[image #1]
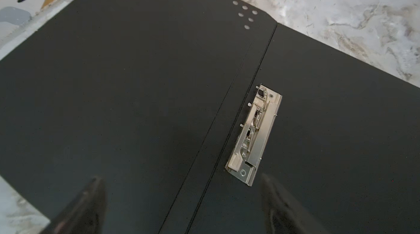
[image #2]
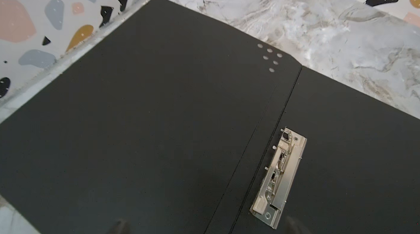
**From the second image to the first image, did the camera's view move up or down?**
down

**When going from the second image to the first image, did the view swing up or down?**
down

